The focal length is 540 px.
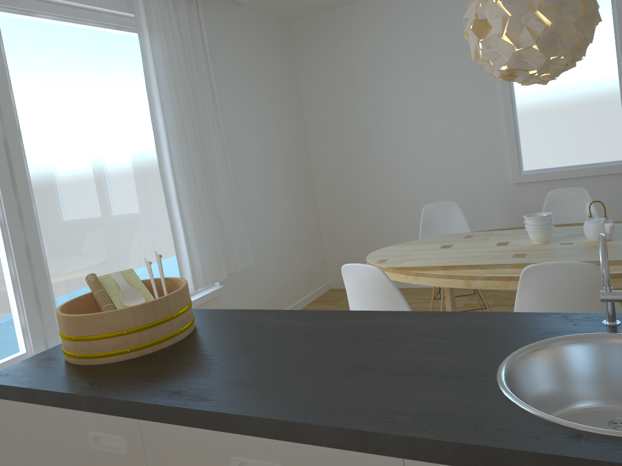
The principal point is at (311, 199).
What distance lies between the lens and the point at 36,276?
9.14 feet

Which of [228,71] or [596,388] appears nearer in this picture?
[596,388]

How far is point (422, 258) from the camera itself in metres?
3.06

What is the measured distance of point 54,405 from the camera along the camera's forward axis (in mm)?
1295

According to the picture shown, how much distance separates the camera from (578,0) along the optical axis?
7.98 feet

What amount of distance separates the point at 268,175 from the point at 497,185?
1.96 meters

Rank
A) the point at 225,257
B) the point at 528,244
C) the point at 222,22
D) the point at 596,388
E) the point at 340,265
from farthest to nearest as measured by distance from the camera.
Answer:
the point at 340,265 → the point at 222,22 → the point at 225,257 → the point at 528,244 → the point at 596,388

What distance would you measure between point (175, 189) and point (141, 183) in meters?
0.22

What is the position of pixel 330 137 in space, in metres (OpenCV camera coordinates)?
(0.19, -0.60, 5.25)

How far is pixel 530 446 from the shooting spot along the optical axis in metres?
0.79

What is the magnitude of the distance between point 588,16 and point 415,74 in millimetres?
2312

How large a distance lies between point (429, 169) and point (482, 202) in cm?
55

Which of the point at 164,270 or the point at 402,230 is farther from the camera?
the point at 402,230

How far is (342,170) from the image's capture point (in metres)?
5.24

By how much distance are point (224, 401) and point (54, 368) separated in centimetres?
64

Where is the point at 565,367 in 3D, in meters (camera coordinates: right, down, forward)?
(0.53, 0.35, 1.13)

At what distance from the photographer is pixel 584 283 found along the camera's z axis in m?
1.90

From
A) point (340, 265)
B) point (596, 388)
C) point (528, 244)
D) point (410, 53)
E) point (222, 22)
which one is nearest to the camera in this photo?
point (596, 388)

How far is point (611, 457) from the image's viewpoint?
0.73 m

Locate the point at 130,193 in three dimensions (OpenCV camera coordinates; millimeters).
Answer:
(-1150, -34, 3431)

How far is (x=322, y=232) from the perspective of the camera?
5.45 meters

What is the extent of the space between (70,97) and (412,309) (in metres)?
3.01
